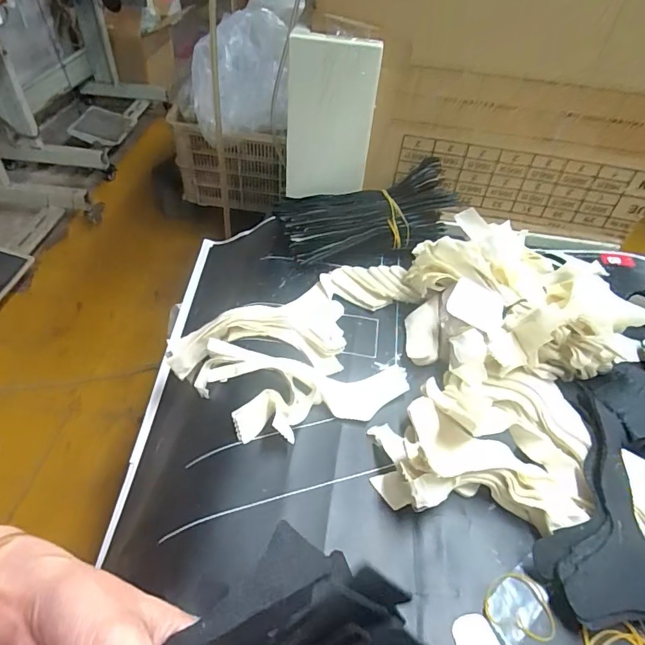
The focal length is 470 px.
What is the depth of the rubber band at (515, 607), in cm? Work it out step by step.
Opposite edges: (518, 568), (518, 644)
Actual size ≈ 5.0 cm
Apparent size = 644 - 568 = 76 px
Distance = focal length * actual size / apparent size = 470 * 5.0 / 76 = 30.9 cm
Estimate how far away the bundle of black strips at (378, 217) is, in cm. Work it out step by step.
Opposite edges: (288, 246), (457, 197)
Actual size ≈ 20.5 cm
Apparent size = sqrt((457 - 288)^2 + (246 - 197)^2) = 176 px
Distance = focal length * actual size / apparent size = 470 * 20.5 / 176 = 54.7 cm
